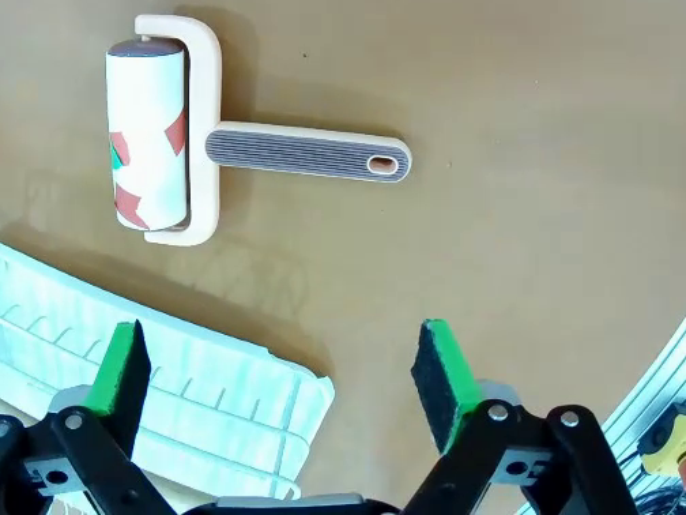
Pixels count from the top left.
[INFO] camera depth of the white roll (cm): 22.9
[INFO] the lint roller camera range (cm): 25.4
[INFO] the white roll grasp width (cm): 4.1
